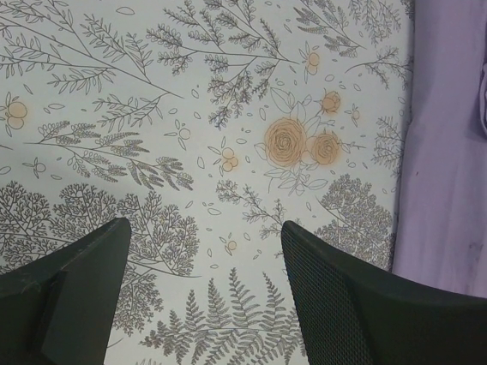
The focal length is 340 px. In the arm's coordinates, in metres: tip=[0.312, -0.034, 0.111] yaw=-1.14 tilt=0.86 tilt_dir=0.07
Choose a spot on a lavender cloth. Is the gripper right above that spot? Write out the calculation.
Lavender cloth: at (441, 231)
Where the gripper would land: (152, 201)
Offset right in the image ≈ 0.304 m
Offset up in the image ≈ -0.044 m
Image right, in the arm's axes = (cos(yaw), sin(yaw)) = (cos(-1.14), sin(-1.14)) = (0.418, -0.909)
Image up, in the arm's axes = (-sin(yaw), cos(yaw)) = (0.909, 0.418)
Move = offset right × image right + offset up × image up = 0.304 × (0.418, -0.909) + (-0.044) × (0.909, 0.418) = (0.087, -0.295) m
Target = tip + move = (0.312, -0.034) + (0.087, -0.295) = (0.399, -0.329) m
Length of the move = √(0.087² + (-0.295)²) = 0.308 m
Lined up (within 0.02 m)? 0.308 ≥ 0.02, so no
